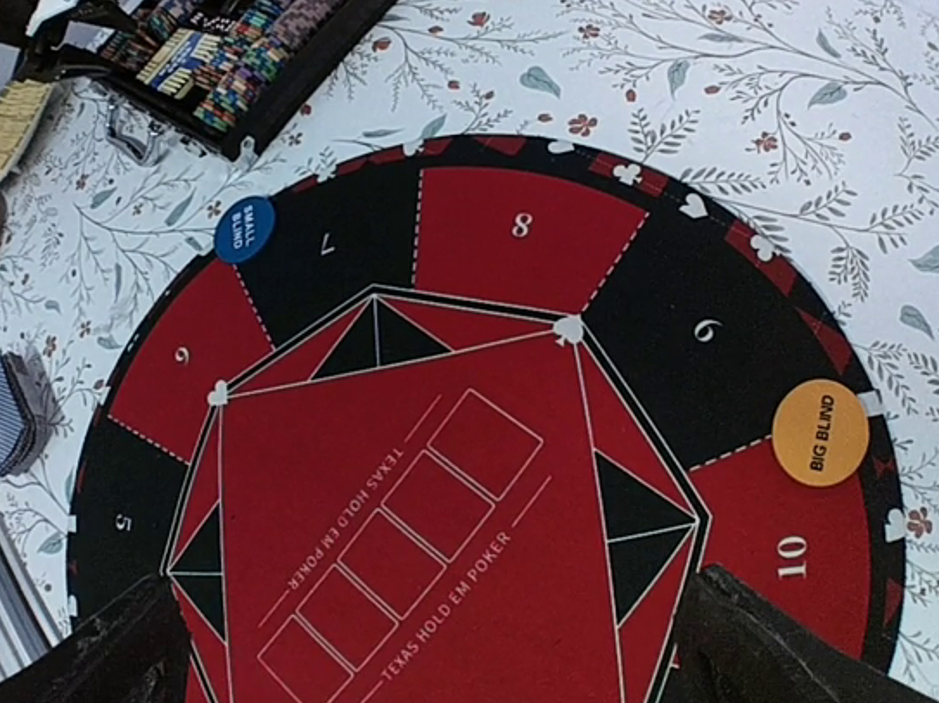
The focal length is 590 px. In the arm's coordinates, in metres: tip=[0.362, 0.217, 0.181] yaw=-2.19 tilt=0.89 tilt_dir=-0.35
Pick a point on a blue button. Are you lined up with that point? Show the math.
Blue button: at (242, 232)
Spot straight below the gripper: (549, 571)
Gap right in the picture ≈ -0.177 m
Gap up in the picture ≈ 0.208 m
Picture right, in the arm's axes = (cos(yaw), sin(yaw)) = (cos(-2.19), sin(-2.19)) = (-0.580, -0.814)
Picture up, in the arm's axes = (-sin(yaw), cos(yaw)) = (0.814, -0.580)
Move = gap right × picture right + gap up × picture up = -0.177 × (-0.580, -0.814) + 0.208 × (0.814, -0.580) = (0.272, 0.023) m
New position = tip + move = (0.362, 0.217) + (0.272, 0.023) = (0.634, 0.240) m
Length of the move = √(0.272² + 0.023²) = 0.273 m
Lined up (within 0.02 m)? 0.273 ≥ 0.02, so no
